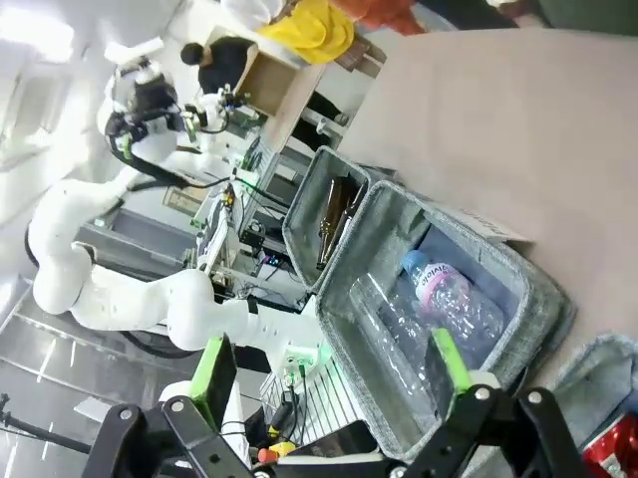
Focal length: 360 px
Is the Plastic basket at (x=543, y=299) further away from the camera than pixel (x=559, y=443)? Yep
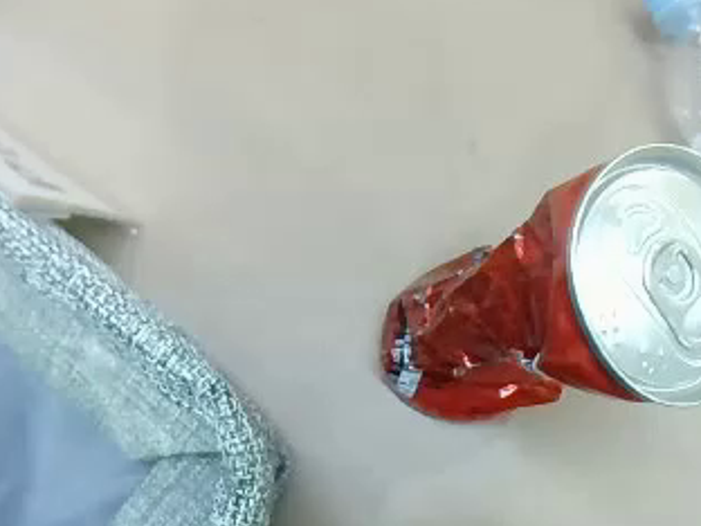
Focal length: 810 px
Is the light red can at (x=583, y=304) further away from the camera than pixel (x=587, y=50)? Nope
